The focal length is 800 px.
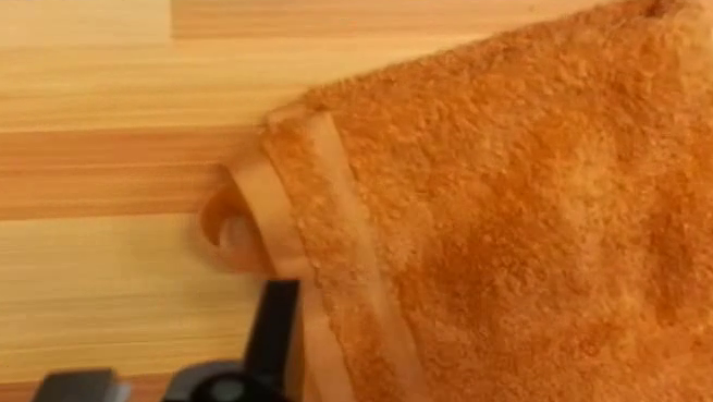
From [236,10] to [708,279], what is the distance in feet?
0.647

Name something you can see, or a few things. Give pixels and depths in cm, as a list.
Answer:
- orange cloth (554, 263): 28.4 cm
- table (56, 283): 28.8 cm

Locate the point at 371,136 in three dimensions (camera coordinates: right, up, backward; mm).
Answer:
(5, 22, -273)

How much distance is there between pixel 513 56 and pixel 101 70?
0.465 feet

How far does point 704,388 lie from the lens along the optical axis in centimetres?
29.8

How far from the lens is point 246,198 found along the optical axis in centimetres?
26.2

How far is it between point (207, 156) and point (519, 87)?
112 mm

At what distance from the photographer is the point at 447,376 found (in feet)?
0.928

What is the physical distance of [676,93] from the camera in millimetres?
277

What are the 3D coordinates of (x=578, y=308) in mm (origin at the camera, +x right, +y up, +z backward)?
(81, -39, -287)

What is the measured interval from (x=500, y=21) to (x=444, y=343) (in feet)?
0.387

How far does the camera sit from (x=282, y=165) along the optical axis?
264mm

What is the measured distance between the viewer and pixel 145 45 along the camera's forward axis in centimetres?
27.8

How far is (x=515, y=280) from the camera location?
284 mm

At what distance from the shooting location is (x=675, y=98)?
0.278m
